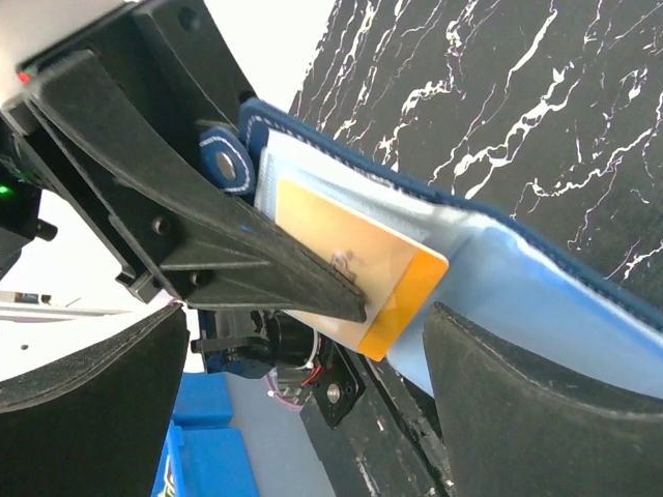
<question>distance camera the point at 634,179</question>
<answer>about 284 mm</answer>
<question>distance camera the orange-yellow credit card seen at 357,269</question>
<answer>about 141 mm</answer>
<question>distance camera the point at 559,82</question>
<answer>about 334 mm</answer>
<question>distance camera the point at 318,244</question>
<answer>about 143 mm</answer>
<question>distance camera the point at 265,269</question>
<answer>about 162 mm</answer>
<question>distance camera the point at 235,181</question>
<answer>about 143 mm</answer>
